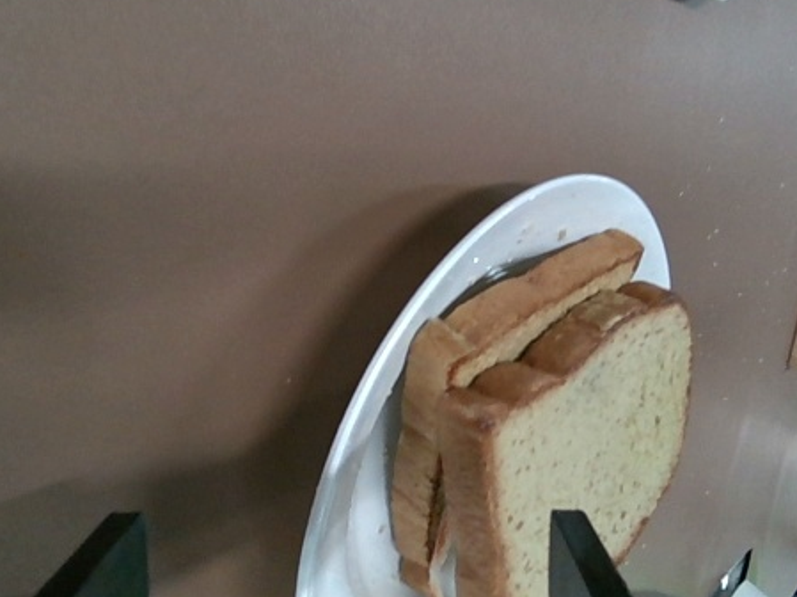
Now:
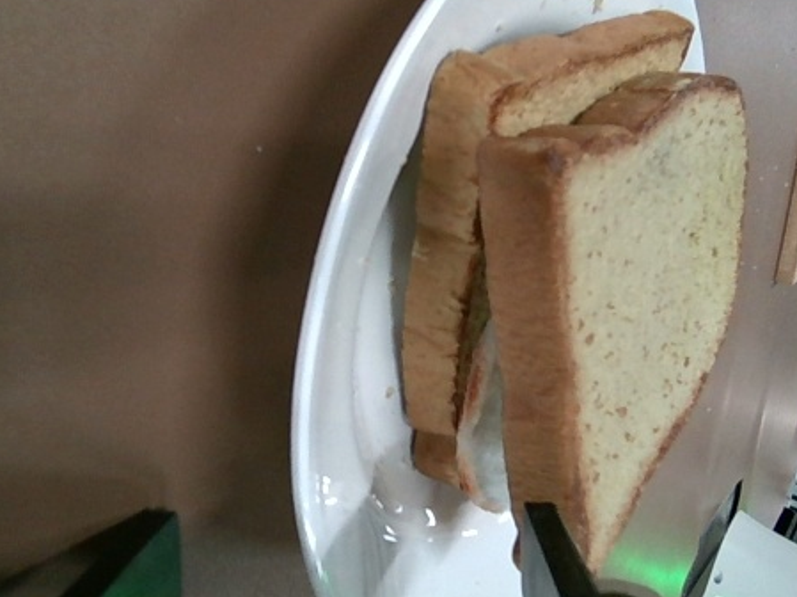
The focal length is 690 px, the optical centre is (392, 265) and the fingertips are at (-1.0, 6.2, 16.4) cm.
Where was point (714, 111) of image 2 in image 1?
[649, 326]
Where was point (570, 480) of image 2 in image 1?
out of view
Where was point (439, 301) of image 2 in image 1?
[417, 477]
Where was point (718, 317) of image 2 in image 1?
[661, 470]
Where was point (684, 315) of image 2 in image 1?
[620, 481]
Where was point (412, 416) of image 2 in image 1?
[399, 547]
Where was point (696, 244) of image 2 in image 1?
[634, 424]
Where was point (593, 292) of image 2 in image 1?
[522, 494]
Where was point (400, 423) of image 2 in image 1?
[390, 549]
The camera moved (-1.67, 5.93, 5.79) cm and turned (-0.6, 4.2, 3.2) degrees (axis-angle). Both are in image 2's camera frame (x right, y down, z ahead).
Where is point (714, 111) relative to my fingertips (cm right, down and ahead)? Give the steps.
In image 1: (649, 326)
Lens distortion: small
With the camera's turn undone = (649, 326) rotated by (0.6, -4.2, -3.2) degrees = (595, 305)
Shift in y = 305 − 111 = 194 px
Pixels from centre = 305 − 265 = 40 px
Depth = (focal length × move down − pixels from centre × move ahead) / shift = (690 × 5.93 − 40 × 5.79) / 194 = (4091.7 − 231.6) / 194 = 3860.1 / 194 = 19.9 cm
Right of the camera = (x − centre x) × depth / focal length = (714 − 392) × 19.9 / 690 = 9.3 cm
Down from the camera = (y − centre y) × depth / focal length = (111 − 265) × 19.9 / 690 = -4.4 cm
Offset = (right, down, depth) − fingertips = (9.3, -4.4, 19.9) − (-1.0, 6.2, 16.4) = (10.3, -10.6, 3.5) cm
Would the fingertips close on that exact spot? no
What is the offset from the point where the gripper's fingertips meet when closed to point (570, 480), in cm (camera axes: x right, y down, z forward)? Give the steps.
In image 1: out of view, so can't triangulate
Depth ≈ 16.0 cm
Right of the camera = (x − centre x) × depth / focal length = (570 − 392) × 16.0 / 690 = 4.1 cm
Down from the camera = (y − centre y) × depth / focal length = (480 − 265) × 16.0 / 690 = 5.0 cm
Offset = (right, down, depth) − fingertips = (4.1, 5.0, 16.0) − (-1.0, 6.2, 16.4) = (5.1, -1.2, -0.4) cm
Would the fingertips close on that exact spot? no
